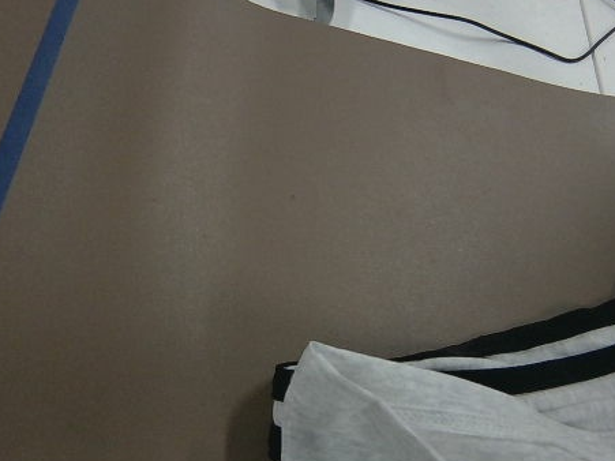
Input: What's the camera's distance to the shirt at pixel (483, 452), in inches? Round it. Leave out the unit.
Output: 9
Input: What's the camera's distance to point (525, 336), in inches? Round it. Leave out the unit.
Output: 11
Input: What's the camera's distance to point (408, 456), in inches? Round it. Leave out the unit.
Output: 9
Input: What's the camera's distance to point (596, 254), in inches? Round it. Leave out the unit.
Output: 13
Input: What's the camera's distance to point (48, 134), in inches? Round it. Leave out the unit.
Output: 11
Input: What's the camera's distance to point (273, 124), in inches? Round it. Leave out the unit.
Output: 12
